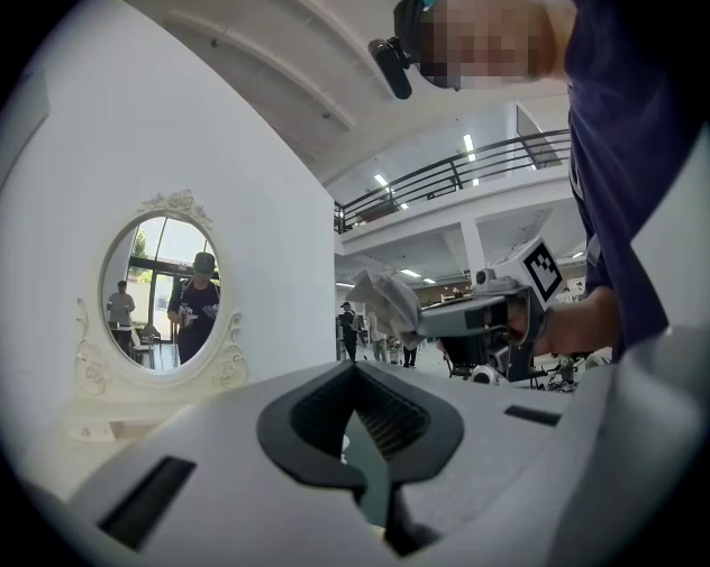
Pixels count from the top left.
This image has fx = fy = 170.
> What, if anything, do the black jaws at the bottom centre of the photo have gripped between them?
They don't appear to be gripping anything.
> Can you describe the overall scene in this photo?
A wide, fisheye view looks past dark gripper jaws into a large, bright indoor space with an upper level and ceiling lights. An ornate mirror stands by a white wall on the left, and a person in a dark top on the right holds a device with a pale cloth at its end. Other people are visible in the background.
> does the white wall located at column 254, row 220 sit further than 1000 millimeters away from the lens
No
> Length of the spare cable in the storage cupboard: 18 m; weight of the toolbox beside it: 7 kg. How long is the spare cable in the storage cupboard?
18 m
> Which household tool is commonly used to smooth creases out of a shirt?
A clothes iron
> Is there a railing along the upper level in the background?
Yes, there is.
